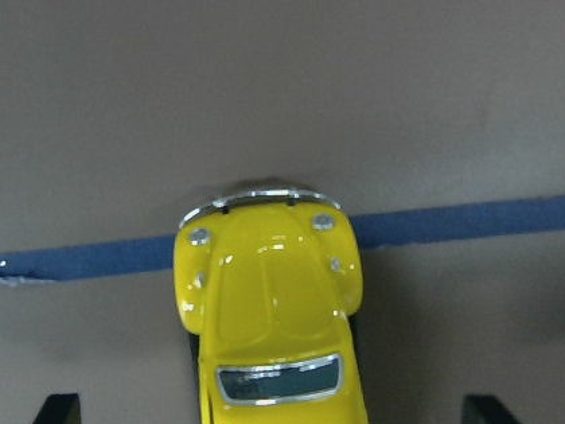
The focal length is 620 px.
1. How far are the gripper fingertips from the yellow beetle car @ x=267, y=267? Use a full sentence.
From the end effector fingertips to the yellow beetle car @ x=267, y=267 it is 3.9 cm.
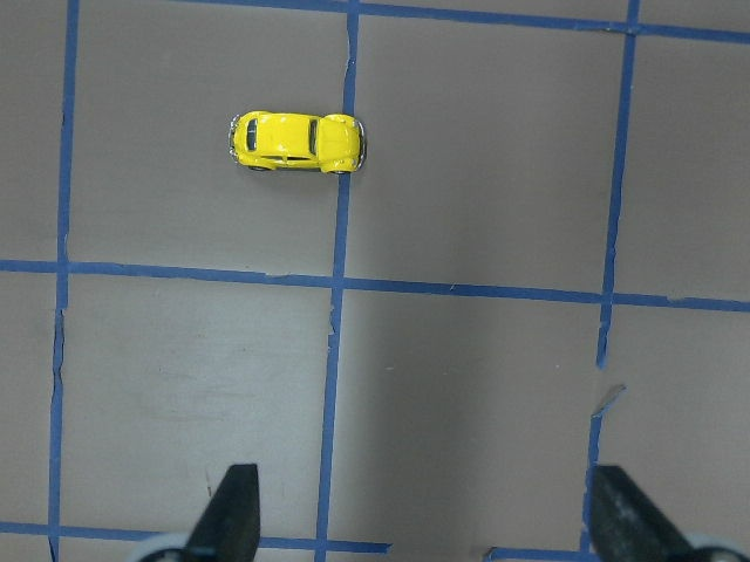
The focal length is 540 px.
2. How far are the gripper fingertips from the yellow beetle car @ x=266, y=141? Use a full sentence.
From the end effector fingertips to the yellow beetle car @ x=266, y=141 it is 34.5 cm.
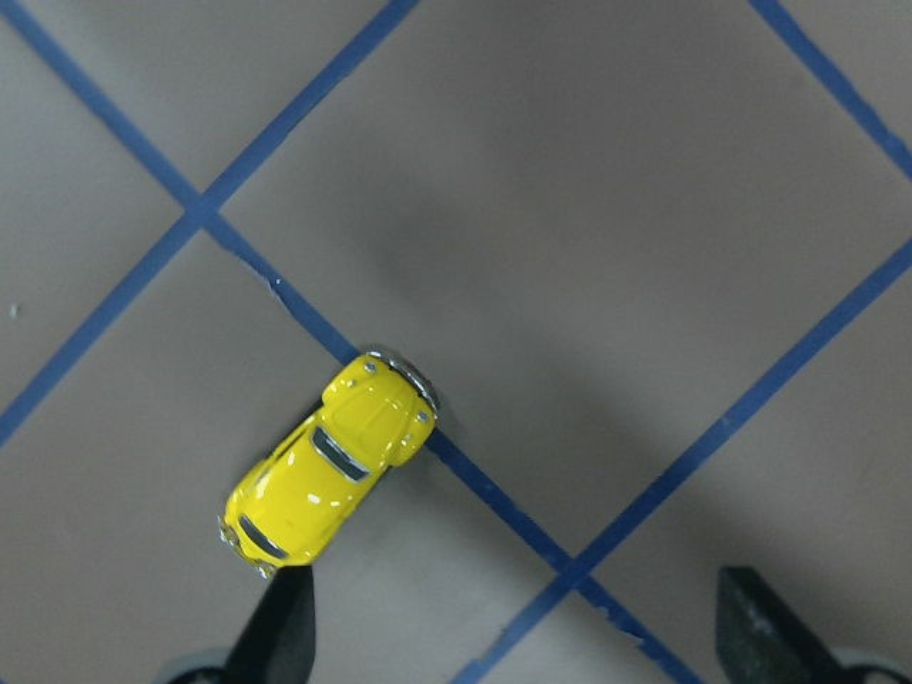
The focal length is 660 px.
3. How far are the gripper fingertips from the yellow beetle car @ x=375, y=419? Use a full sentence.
From the end effector fingertips to the yellow beetle car @ x=375, y=419 it is 13.3 cm.
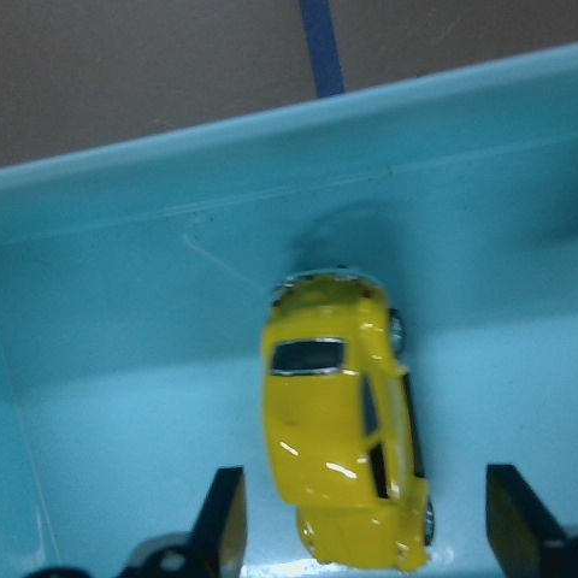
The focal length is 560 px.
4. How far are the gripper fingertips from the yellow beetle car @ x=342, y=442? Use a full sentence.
From the end effector fingertips to the yellow beetle car @ x=342, y=442 it is 1.7 cm.
